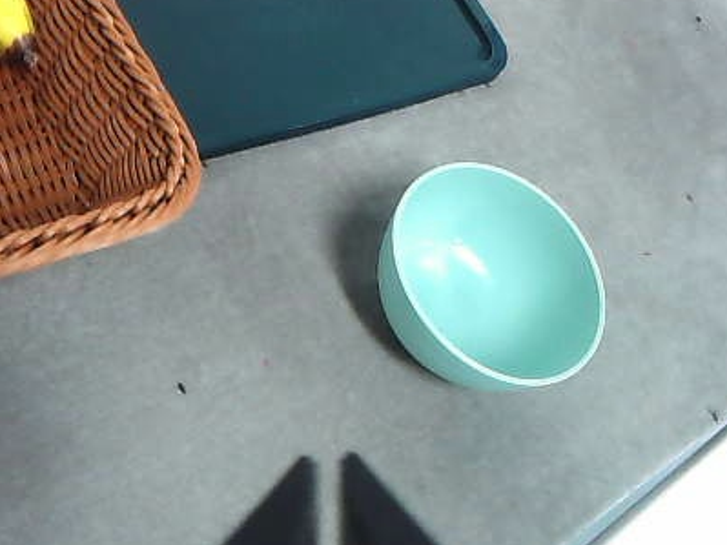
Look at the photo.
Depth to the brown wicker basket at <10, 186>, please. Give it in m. 0.361 m from the camera.
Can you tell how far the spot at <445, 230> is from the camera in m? Maybe 0.460 m.
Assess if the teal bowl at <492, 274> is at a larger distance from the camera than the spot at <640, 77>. No
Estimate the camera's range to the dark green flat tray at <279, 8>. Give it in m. It's 0.492 m away.
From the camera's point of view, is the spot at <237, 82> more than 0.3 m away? Yes
